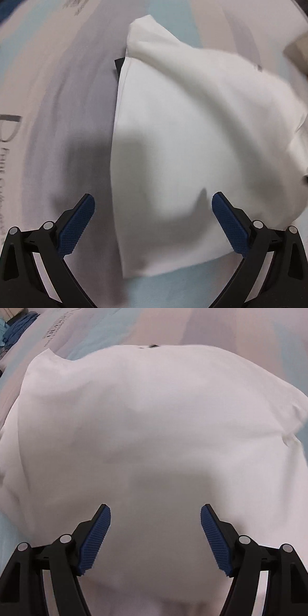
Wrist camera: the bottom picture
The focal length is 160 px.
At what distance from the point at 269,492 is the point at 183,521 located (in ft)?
0.417

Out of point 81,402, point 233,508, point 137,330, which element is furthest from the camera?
point 137,330

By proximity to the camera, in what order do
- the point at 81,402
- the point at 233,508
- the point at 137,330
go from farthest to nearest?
1. the point at 137,330
2. the point at 81,402
3. the point at 233,508

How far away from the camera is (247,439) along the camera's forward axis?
0.645 feet

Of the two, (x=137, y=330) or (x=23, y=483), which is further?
(x=137, y=330)

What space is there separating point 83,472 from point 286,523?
0.306 meters

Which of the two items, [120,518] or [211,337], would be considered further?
[211,337]

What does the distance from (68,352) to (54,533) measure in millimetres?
431

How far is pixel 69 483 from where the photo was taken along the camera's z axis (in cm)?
19.9

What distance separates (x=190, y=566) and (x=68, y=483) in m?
0.190

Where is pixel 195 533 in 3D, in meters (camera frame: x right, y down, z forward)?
(0.048, 0.084, 0.172)

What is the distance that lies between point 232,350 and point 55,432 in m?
0.401

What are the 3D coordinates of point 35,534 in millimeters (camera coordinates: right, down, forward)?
(-175, 105, 173)

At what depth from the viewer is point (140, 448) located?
8.13 inches

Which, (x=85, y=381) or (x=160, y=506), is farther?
(x=85, y=381)

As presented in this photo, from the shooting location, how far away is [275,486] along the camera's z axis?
0.587ft

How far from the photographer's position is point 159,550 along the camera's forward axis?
16.7cm

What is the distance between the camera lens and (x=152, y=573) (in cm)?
15.7

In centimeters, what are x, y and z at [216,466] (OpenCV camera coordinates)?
(7.7, 0.5, 19.1)

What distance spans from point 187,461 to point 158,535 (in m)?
0.096

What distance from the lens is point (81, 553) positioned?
6.4 centimetres

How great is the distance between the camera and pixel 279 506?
0.174 m

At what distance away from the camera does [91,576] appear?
0.156 m
